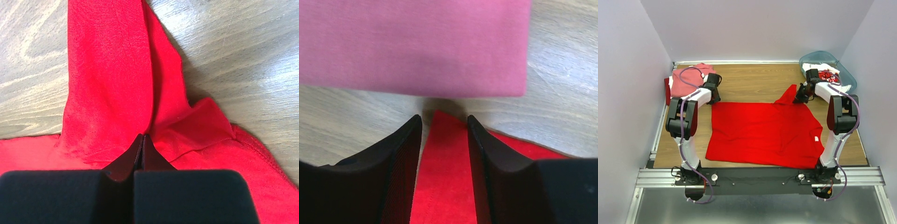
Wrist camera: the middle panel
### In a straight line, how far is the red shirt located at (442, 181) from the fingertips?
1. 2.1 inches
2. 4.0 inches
1

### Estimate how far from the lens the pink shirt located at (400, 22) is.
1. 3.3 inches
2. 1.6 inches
1

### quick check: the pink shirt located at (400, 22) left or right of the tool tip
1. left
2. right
1

